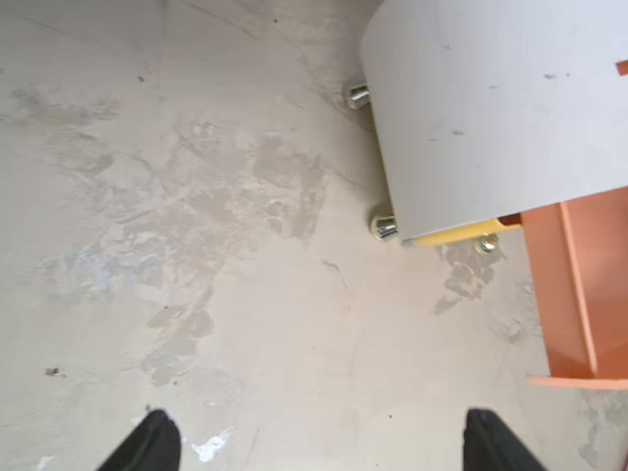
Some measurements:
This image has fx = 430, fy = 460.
Pixel <180, 280> is how far from the camera? Round it. Use a full sentence.
=> The photo places pixel <180, 280> at a depth of 34cm.
The cabinet at <548, 49> is how far from the camera? Round it. Use a full sentence.
=> The photo places the cabinet at <548, 49> at a depth of 22cm.
Pixel <515, 201> is how far from the camera? Round it. Use a full sentence.
=> The photo places pixel <515, 201> at a depth of 24cm.
Pixel <501, 147> is how far from the camera? Round it. Use a full sentence.
=> The photo places pixel <501, 147> at a depth of 24cm.
Pixel <489, 405> is how far from the camera? Round it. Use a full sentence.
=> The photo places pixel <489, 405> at a depth of 44cm.
Pixel <168, 365> is how far from the camera? Round it. Use a full sentence.
=> The photo places pixel <168, 365> at a depth of 33cm.
distance camera pixel <65, 467>
Round it. Use a full sentence.
=> The camera is separated from pixel <65, 467> by 30cm.
Please determine how far apart the cabinet at <548, 49> and pixel <515, 201> are. Round it. Use a full sentence.
=> The distance from the cabinet at <548, 49> to pixel <515, 201> is 8cm.
